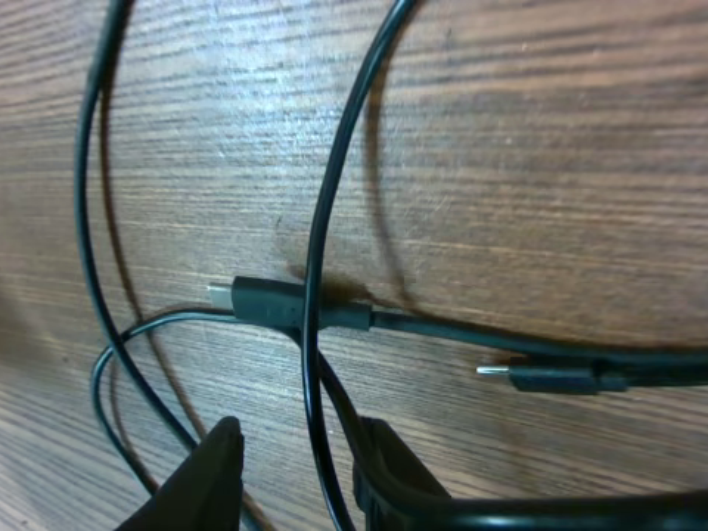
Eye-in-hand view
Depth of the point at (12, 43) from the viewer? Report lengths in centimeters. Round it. About 14 cm.
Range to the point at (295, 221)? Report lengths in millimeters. About 123 mm.
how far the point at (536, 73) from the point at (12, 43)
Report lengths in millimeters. About 159 mm.
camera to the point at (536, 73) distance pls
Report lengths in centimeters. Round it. Close to 9 cm.
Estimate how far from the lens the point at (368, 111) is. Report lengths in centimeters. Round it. I'd estimate 11 cm.
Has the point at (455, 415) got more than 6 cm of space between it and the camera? Yes
